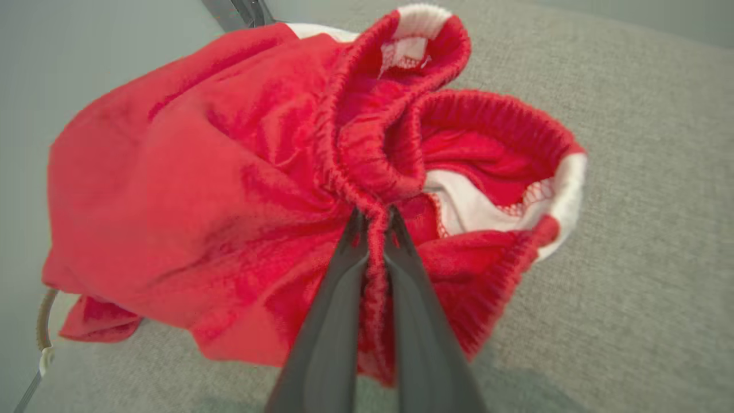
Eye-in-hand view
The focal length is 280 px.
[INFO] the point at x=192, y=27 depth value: 18.9 inches
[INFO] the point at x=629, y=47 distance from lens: 5.5 inches
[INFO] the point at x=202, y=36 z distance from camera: 19.5 inches
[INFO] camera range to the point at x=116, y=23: 15.2 inches
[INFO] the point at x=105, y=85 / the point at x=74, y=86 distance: 1.5 inches
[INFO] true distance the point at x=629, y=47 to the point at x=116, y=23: 23.2 inches
